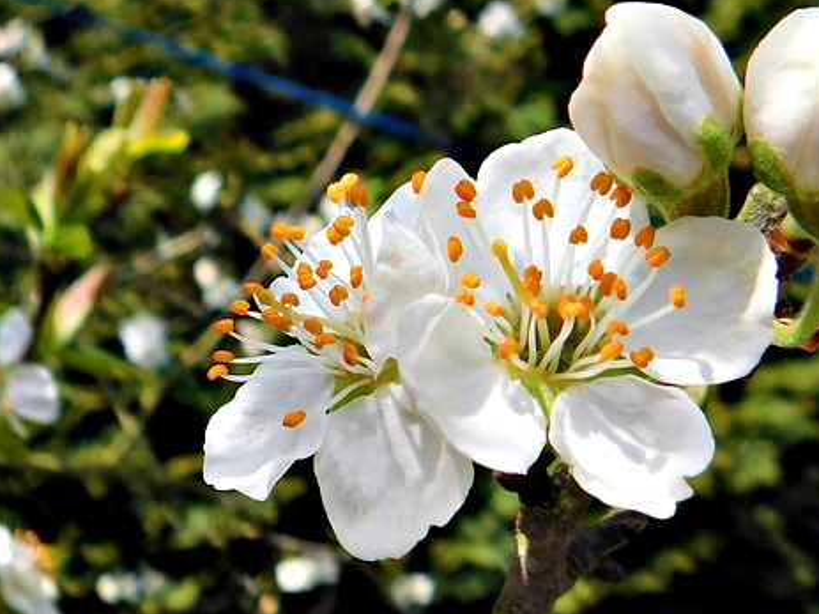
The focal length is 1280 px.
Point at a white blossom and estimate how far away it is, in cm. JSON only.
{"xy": [340, 384], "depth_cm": 8.8}
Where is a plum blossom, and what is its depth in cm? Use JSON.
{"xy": [581, 321], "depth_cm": 8.8}
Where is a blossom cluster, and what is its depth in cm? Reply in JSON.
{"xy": [549, 285], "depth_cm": 9.0}
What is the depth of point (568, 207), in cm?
9.1
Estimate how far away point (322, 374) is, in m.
0.088
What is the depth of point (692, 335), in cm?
8.4
